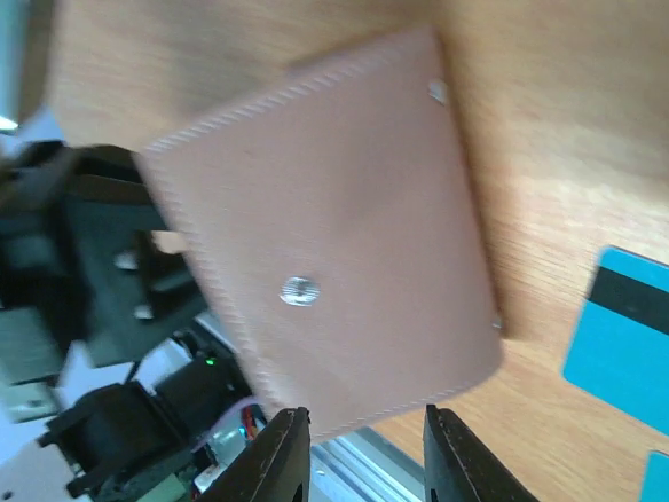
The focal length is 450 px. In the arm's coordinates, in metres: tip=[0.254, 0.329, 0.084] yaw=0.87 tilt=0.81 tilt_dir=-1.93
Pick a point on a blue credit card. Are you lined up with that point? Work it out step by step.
Blue credit card: at (650, 352)
Where the gripper would land if lowered straight down: (539, 273)
Offset right in the picture ≈ 0.034 m
Offset up in the picture ≈ -0.008 m
Picture right, in the arm's axes = (cos(yaw), sin(yaw)) = (cos(0.87), sin(0.87)) = (0.645, 0.764)
Picture up, in the arm's axes = (-sin(yaw), cos(yaw)) = (-0.764, 0.645)
Move = offset right · picture right + offset up · picture up = 0.034 · (0.645, 0.764) + (-0.008) · (-0.764, 0.645) = (0.028, 0.021) m
New position = tip + move = (0.254, 0.329) + (0.028, 0.021) = (0.282, 0.350) m
Length of the move = √(0.028² + 0.021²) = 0.035 m
Lined up (within 0.02 m)? 0.035 ≥ 0.02, so no
